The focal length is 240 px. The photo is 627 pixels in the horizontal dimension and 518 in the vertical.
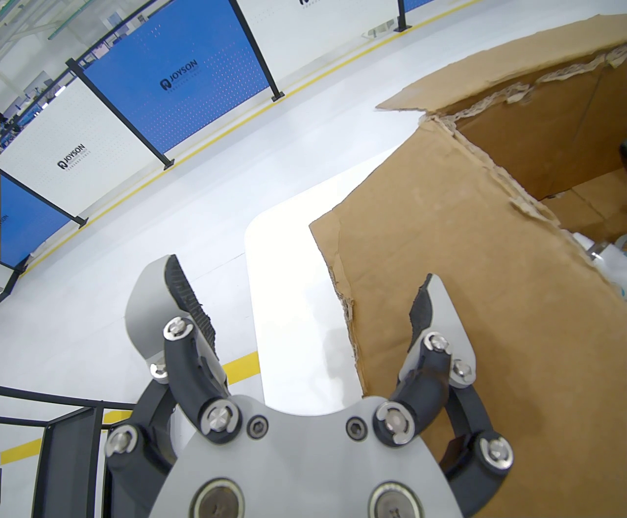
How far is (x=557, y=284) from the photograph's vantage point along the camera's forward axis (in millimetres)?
87

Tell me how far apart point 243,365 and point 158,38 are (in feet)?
8.859

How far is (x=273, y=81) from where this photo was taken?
7.573 feet

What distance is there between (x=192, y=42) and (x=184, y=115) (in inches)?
25.05

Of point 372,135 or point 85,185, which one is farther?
point 85,185

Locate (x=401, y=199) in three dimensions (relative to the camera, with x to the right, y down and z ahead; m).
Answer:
(0.063, -0.042, 0.151)

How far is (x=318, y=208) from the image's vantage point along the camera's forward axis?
381 millimetres

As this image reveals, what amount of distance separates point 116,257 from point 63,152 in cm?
142.6

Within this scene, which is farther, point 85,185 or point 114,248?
point 85,185

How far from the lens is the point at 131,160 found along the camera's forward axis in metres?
2.508

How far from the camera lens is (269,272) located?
34.7 centimetres

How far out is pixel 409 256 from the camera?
0.135m

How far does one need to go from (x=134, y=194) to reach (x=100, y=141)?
0.594 m

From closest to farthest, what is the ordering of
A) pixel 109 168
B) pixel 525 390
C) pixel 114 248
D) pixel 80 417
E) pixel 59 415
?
pixel 525 390
pixel 80 417
pixel 59 415
pixel 114 248
pixel 109 168

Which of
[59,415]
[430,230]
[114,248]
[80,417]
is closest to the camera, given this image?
[430,230]

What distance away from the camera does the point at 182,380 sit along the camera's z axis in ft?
0.226

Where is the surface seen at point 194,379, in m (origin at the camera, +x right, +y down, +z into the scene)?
(-0.033, 0.034, 0.069)

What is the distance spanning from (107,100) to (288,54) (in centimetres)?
178.9

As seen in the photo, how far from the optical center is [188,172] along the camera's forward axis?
2268 mm

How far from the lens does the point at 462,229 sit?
0.390 ft

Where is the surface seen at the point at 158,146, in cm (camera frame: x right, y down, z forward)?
(-160.4, -129.2, 249.5)

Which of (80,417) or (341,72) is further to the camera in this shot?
(341,72)

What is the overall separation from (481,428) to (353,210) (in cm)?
14.7
